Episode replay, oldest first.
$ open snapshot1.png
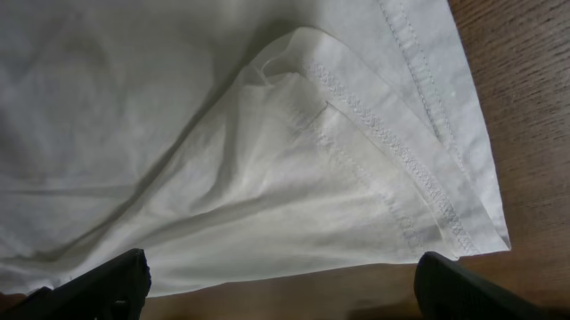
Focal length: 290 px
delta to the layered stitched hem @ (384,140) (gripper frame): right by 0.051 m, up by 0.020 m, forward by 0.064 m
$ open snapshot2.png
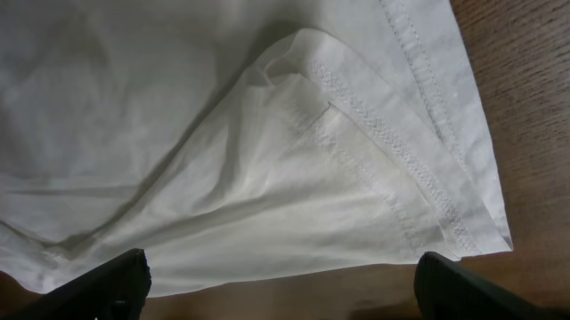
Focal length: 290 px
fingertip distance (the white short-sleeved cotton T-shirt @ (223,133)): 0.096 m
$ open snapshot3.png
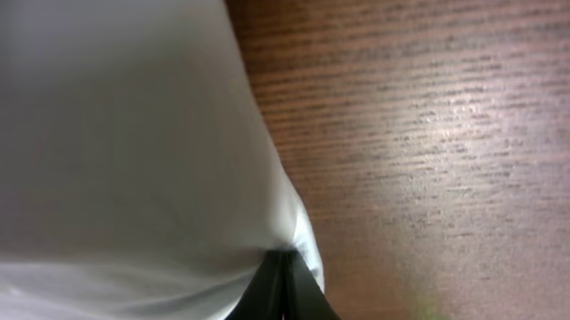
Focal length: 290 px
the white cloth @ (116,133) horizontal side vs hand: left
